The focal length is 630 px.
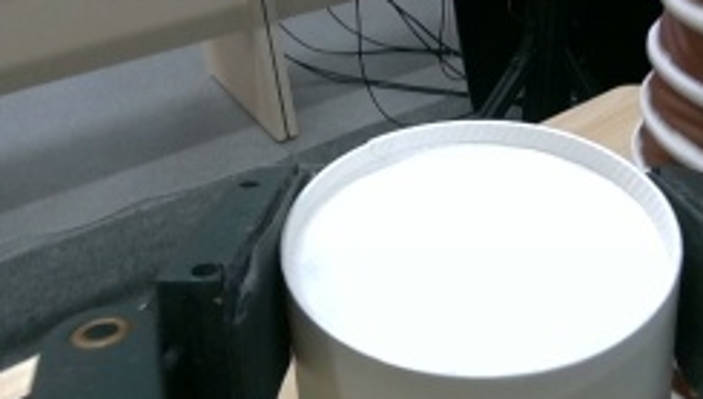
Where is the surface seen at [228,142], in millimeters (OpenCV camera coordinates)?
(-327, -158, 1730)

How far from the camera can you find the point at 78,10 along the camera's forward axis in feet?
4.23

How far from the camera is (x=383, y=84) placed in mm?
1865

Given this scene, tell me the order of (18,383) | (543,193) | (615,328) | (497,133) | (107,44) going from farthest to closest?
1. (107,44)
2. (18,383)
3. (497,133)
4. (543,193)
5. (615,328)

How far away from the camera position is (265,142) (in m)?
1.71

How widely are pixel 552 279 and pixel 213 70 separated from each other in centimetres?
195.8

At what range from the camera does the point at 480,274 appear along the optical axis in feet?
0.27

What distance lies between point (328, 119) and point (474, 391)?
67.31 inches

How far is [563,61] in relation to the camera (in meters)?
1.19

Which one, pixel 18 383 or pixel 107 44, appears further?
pixel 107 44

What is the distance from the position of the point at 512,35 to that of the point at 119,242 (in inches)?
38.64

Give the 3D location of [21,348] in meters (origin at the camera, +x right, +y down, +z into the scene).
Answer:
(-0.605, 0.274, 1.247)

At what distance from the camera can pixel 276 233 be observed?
0.293 feet

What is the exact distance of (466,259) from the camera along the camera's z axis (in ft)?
0.28

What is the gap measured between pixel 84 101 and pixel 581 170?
208.3 centimetres

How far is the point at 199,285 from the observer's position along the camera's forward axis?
73mm

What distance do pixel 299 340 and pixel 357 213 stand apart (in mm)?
21

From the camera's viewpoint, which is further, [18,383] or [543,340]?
[18,383]

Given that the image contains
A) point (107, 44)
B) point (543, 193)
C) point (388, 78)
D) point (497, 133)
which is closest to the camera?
point (543, 193)

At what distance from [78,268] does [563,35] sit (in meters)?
1.12

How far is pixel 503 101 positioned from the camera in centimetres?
124.3

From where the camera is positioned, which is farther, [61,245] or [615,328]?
[61,245]

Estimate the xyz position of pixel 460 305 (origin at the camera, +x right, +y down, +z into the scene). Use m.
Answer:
(0.014, 0.013, 0.079)
